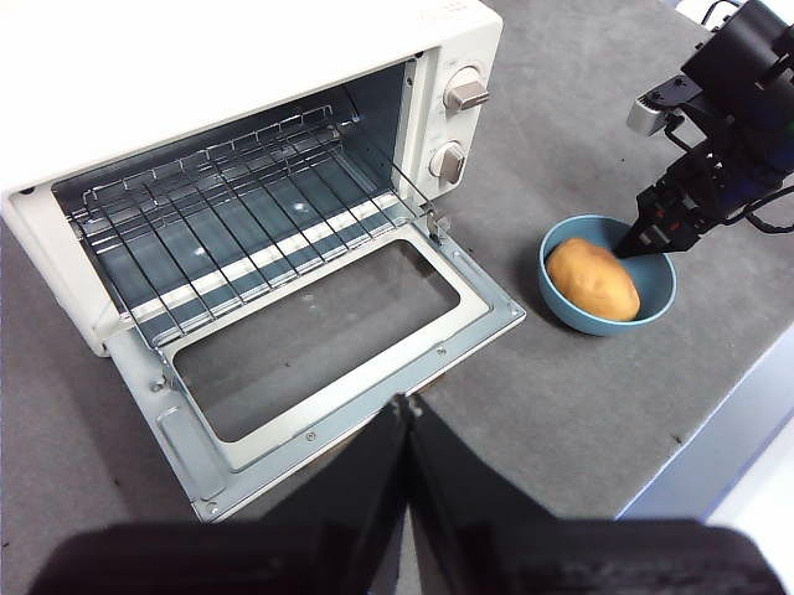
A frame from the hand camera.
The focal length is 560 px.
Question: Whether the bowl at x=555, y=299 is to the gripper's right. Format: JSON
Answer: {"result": true}

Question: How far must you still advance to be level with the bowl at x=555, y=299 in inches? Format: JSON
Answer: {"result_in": 14.0}

